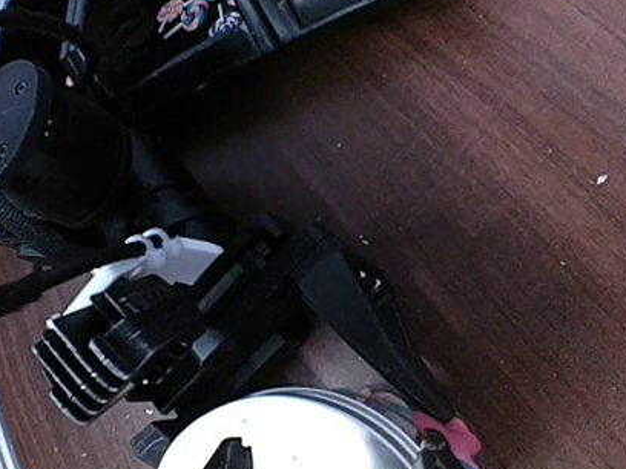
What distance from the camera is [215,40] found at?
0.27 meters

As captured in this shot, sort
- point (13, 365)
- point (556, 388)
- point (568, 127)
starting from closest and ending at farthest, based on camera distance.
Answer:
point (556, 388) → point (568, 127) → point (13, 365)

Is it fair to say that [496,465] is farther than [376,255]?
No

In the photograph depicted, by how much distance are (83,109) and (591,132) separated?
0.22m

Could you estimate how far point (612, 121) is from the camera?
0.664ft

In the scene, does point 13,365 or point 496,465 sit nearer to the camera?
point 496,465

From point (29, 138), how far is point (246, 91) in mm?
160

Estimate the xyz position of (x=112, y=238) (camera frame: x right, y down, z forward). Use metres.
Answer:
(-0.087, 0.003, 0.216)

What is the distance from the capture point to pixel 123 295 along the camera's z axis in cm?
14.2

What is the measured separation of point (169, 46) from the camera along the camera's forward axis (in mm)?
352

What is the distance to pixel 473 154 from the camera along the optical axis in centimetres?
23.2

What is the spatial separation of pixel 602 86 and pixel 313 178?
0.15m

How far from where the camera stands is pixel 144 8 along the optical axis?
1.211ft

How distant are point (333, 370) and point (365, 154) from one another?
108 mm

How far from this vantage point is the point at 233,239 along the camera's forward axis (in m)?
0.20

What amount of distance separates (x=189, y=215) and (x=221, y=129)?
0.11m

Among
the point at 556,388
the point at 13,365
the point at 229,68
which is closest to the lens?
the point at 556,388

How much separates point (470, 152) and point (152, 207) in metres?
0.15

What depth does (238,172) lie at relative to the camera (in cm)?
29.6

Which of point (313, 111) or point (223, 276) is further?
point (313, 111)

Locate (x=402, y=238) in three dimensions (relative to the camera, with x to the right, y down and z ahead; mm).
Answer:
(42, 2, 240)

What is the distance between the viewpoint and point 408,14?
268mm

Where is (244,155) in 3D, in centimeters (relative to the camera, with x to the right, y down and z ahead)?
(-4.0, -4.5, 29.7)
